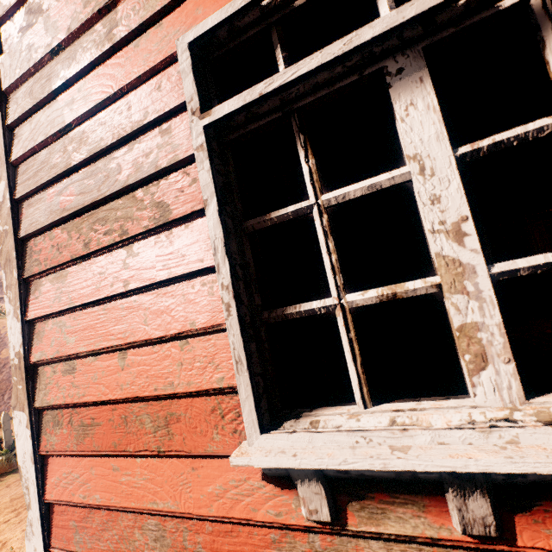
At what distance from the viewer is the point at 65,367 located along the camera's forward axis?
1293 mm

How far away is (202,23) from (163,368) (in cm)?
128

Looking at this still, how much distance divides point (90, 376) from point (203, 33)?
145 centimetres

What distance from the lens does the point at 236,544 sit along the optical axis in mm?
930

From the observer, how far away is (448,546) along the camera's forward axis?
0.71 meters

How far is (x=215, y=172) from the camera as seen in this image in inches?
38.7

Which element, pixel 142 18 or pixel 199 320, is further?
pixel 142 18

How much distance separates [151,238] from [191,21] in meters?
0.85

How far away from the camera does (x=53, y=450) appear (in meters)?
1.28

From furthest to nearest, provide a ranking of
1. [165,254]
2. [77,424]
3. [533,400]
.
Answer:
[77,424]
[165,254]
[533,400]

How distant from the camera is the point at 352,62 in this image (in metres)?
0.83

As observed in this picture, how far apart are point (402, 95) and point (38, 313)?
178cm

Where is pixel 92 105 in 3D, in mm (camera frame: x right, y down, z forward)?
(-829, -770, 1248)

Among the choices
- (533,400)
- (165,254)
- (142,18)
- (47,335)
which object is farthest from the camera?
(47,335)

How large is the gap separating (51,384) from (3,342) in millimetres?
15386

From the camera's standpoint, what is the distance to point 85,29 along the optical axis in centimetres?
131

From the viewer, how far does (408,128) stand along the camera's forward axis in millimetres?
798

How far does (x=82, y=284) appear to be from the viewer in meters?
1.25

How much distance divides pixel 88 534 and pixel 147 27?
85.6 inches

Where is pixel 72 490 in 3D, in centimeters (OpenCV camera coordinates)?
(-91, 96, 123)

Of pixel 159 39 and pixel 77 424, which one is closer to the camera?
pixel 159 39

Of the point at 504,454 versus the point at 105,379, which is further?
the point at 105,379

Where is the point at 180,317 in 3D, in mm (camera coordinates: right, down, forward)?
(-357, 157, 1035)
